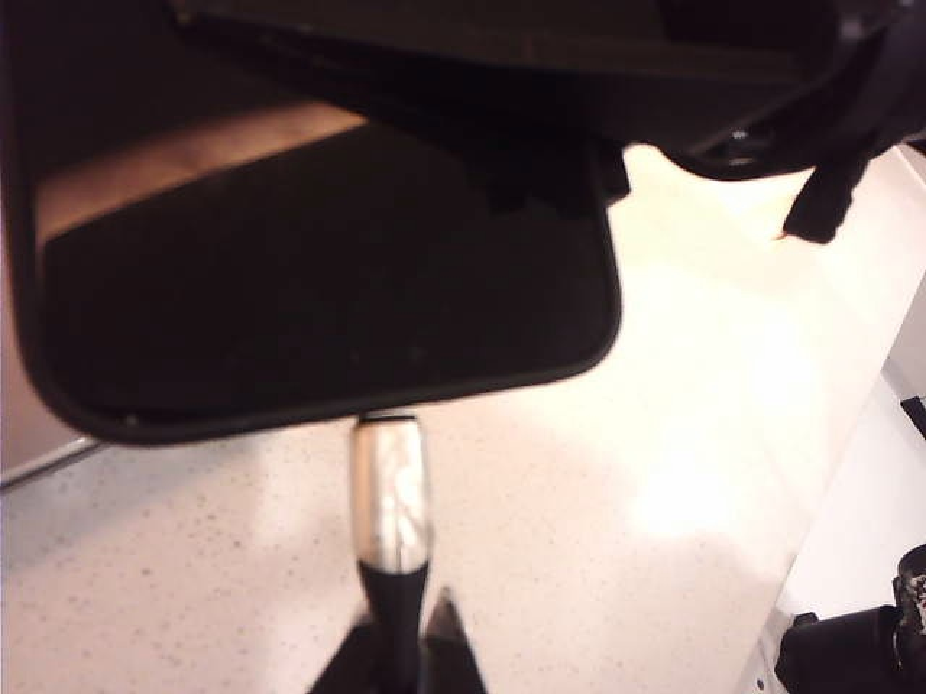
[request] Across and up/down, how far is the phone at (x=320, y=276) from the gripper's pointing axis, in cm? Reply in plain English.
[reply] To center the phone at (x=320, y=276) on the tool axis, the gripper moves 1.0 centimetres to the left and 4.7 centimetres up.
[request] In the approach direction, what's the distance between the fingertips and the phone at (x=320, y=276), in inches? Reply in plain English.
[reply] Projected onto the approach axis, the distance from the fingertips to the phone at (x=320, y=276) comes to 0.4 inches.
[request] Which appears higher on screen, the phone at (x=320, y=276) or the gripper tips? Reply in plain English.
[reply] The phone at (x=320, y=276) is higher in the camera image.
